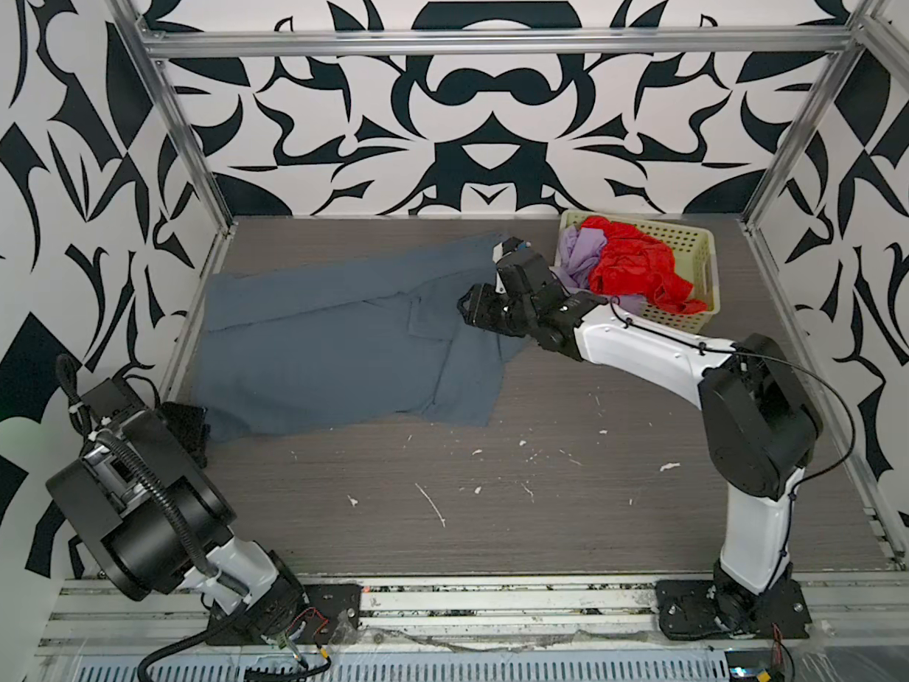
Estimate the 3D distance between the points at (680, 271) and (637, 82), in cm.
38.0
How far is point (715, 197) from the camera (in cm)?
124.2
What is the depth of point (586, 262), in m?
1.073
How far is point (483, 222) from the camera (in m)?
1.244
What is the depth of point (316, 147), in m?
1.150
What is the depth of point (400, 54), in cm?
98.4
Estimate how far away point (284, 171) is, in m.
1.190
